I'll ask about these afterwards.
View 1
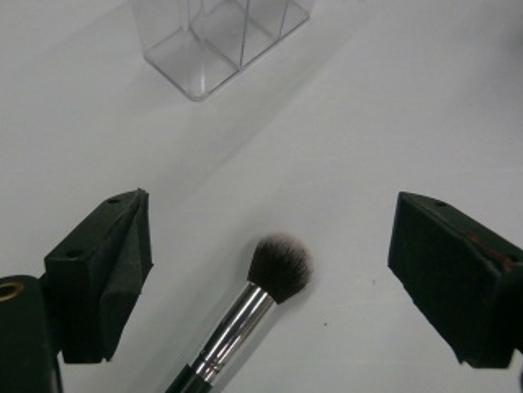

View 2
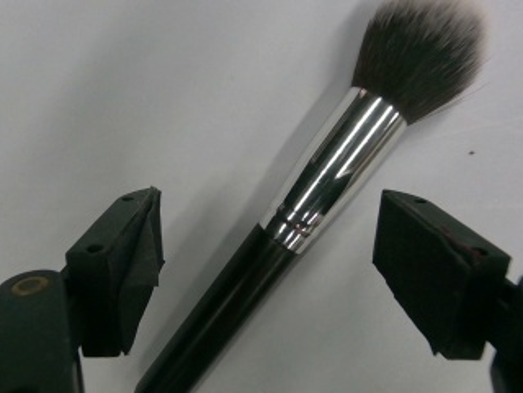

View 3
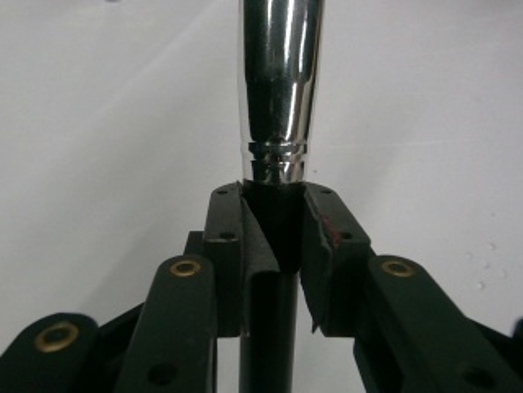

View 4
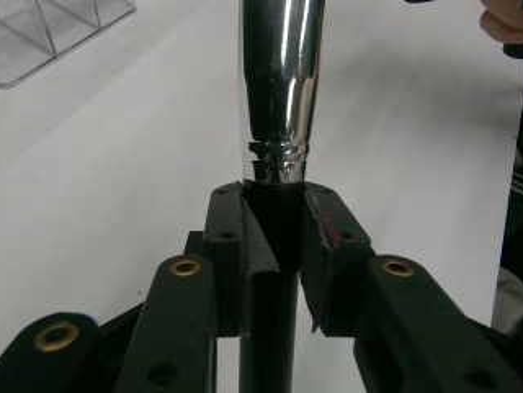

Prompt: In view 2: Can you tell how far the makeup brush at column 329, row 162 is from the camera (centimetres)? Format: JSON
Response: {"result_cm": 11}

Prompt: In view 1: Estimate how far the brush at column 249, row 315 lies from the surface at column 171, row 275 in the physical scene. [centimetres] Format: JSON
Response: {"result_cm": 5}

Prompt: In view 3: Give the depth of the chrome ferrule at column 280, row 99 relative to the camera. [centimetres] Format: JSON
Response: {"result_cm": 8}

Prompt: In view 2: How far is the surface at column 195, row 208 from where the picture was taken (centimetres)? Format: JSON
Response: {"result_cm": 12}

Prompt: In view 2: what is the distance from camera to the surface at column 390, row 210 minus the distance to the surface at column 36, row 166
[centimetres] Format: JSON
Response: {"result_cm": -2}

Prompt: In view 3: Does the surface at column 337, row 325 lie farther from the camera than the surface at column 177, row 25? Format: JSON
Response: {"result": false}

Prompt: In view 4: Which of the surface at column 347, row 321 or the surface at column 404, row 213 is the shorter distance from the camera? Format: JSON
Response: {"result": "surface at column 347, row 321"}

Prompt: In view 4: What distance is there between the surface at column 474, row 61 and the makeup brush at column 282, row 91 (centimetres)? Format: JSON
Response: {"result_cm": 33}

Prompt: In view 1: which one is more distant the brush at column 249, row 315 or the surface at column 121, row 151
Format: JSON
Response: {"result": "surface at column 121, row 151"}

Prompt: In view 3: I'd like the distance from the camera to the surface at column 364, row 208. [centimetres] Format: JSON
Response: {"result_cm": 19}

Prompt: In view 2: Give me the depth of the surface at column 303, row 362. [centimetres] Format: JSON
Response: {"result_cm": 13}

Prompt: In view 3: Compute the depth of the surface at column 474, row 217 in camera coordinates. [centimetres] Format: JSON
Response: {"result_cm": 20}

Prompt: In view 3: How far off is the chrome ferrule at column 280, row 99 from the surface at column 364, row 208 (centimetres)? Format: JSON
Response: {"result_cm": 13}

